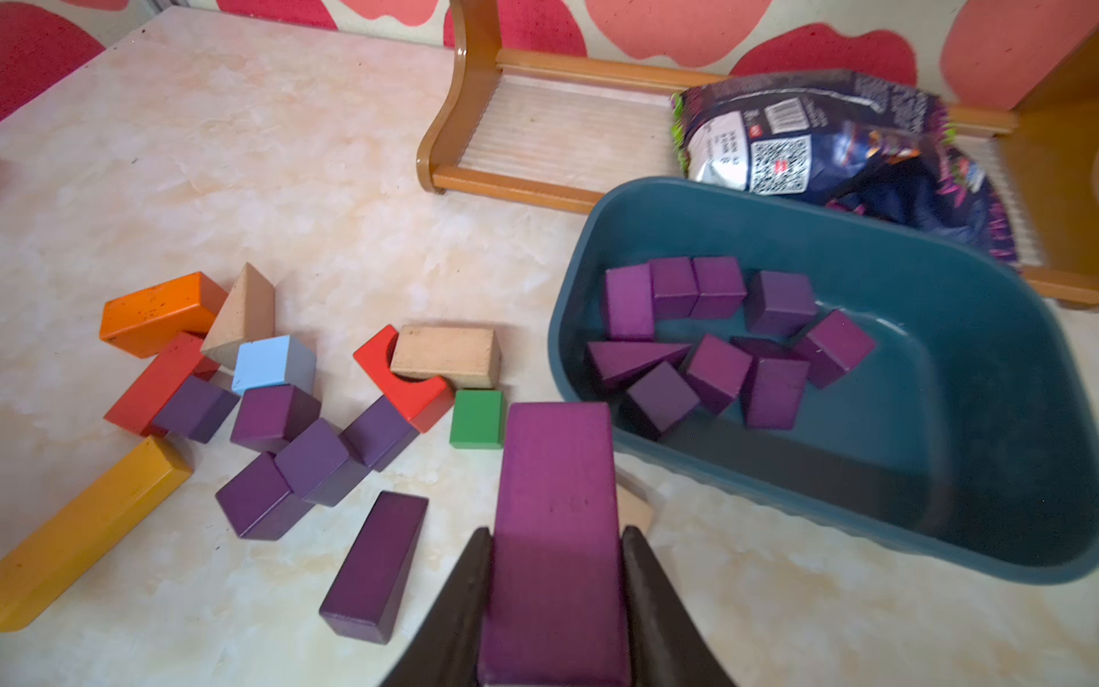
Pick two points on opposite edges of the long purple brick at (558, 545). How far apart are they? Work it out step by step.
Real size ≈ 2.7 cm
Endpoints: (493, 545), (619, 545)
Size in pixels = 619 - 493 = 126 px
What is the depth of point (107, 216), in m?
0.330
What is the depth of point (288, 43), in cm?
46.1
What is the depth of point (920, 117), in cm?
30.9
